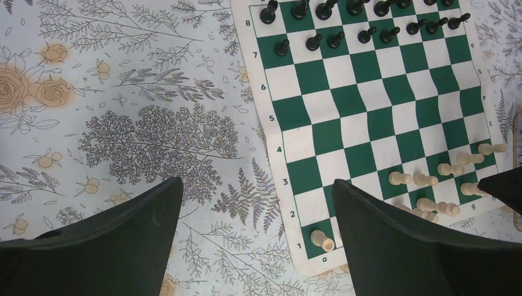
how far in front of the tool tip is the board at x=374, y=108, along the approach
Answer in millimetres.
=> Along the tool axis, the board sits beyond the tool tip by 168 millimeters.
Am I, at my fingertips, closer than 610 millimeters to the pawn at x=365, y=34? (yes/no)
=> yes
How far to the left or right of where the gripper is pointing is the board, in millimetres?
=> The left/right displacement of the board relative to the tool tip is 140 millimeters to the right.
